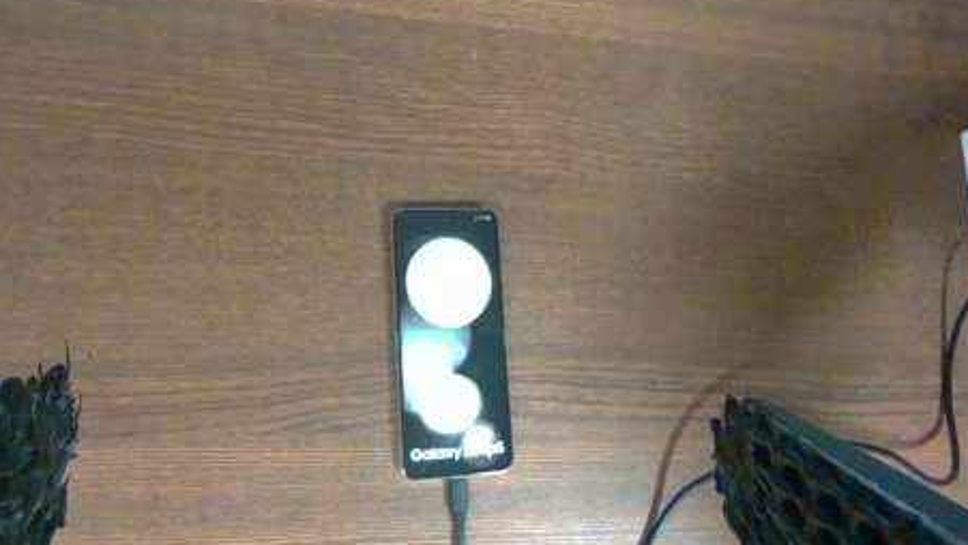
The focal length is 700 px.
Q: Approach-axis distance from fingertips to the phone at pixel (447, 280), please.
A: Close to 31 centimetres.
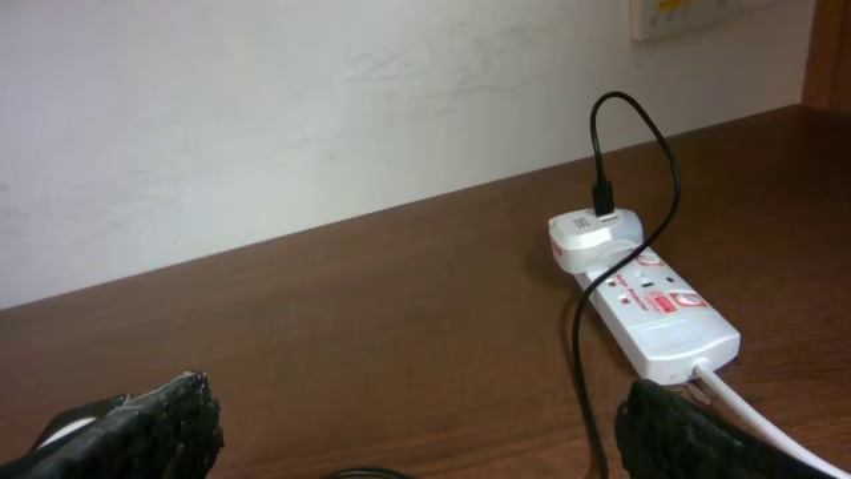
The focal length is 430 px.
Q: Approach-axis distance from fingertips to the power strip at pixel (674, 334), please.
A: Close to 16 centimetres.
